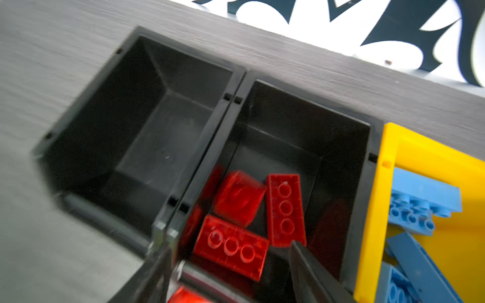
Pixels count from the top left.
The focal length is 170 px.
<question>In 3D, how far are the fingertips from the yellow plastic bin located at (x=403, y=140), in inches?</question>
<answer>Around 6.1 inches, I'd say.</answer>
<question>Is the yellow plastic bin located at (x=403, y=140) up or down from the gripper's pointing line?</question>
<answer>Shift up.</answer>
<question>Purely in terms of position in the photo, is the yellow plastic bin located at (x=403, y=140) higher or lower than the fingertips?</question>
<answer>In the photo, the yellow plastic bin located at (x=403, y=140) appears higher than the fingertips.</answer>
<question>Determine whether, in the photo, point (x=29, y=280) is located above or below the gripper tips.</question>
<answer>Point (x=29, y=280) appears below the gripper tips in the photo.</answer>
